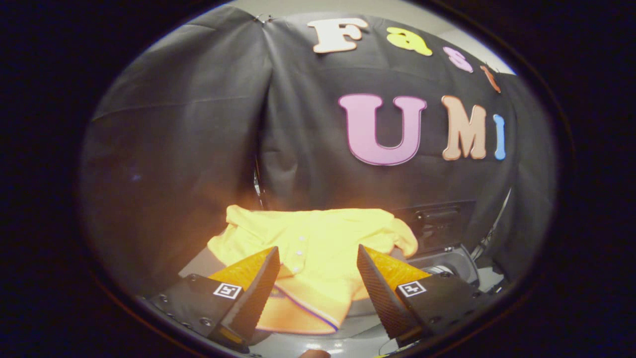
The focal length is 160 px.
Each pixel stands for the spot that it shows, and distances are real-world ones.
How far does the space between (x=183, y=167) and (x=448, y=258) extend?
82.4 centimetres

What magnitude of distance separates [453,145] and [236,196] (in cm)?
79.5

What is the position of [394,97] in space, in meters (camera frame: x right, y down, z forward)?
(0.254, -0.352, 0.444)

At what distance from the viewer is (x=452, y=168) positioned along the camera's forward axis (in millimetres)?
504

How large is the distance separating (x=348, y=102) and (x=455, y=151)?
47.1 cm

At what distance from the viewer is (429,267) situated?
0.371 meters

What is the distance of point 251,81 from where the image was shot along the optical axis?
14.70 inches

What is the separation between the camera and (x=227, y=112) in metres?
0.341

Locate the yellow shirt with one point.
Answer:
(318,239)

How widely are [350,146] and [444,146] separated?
0.380 meters

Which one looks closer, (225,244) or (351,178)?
(225,244)

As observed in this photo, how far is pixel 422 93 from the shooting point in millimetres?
411

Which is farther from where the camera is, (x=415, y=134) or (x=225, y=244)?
(x=415, y=134)

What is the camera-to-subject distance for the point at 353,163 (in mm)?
583

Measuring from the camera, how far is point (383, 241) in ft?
0.812

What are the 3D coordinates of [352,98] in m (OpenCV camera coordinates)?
(0.105, -0.344, 0.476)

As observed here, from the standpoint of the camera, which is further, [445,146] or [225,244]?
[445,146]

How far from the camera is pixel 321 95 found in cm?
48.9
